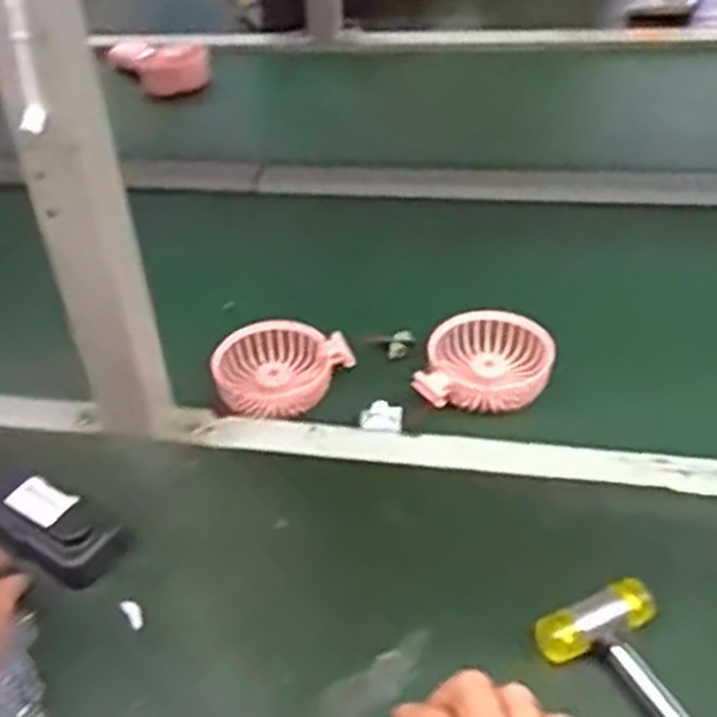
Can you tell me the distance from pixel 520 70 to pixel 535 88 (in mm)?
34

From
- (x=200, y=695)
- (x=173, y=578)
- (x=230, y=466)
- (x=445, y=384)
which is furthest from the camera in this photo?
(x=445, y=384)

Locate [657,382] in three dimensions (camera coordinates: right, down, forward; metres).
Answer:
(0.290, 0.024, 0.902)

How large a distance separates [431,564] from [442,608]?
1.13 inches

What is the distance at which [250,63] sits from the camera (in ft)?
3.77

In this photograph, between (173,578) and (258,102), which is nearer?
(173,578)

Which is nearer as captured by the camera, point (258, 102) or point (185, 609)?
point (185, 609)

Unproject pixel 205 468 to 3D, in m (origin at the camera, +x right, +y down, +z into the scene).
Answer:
(-0.104, 0.075, 0.591)

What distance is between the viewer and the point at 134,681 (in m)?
0.48

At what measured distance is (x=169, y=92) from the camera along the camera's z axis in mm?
1111

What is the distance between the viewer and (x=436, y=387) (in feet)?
2.15

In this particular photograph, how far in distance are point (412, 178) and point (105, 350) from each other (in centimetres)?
44.9

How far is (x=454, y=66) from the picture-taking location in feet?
3.93

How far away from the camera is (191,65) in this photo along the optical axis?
111.9cm

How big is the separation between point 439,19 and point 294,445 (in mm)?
886

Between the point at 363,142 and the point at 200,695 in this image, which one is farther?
the point at 363,142

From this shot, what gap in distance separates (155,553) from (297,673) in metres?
0.12

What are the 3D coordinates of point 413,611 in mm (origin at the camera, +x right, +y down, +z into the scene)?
(30, 145, 511)

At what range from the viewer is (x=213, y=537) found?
0.55 m

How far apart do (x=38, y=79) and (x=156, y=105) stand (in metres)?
0.68

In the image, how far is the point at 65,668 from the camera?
488mm

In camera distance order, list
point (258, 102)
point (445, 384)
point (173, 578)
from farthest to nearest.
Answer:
point (258, 102)
point (445, 384)
point (173, 578)

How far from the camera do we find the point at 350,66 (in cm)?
119.1
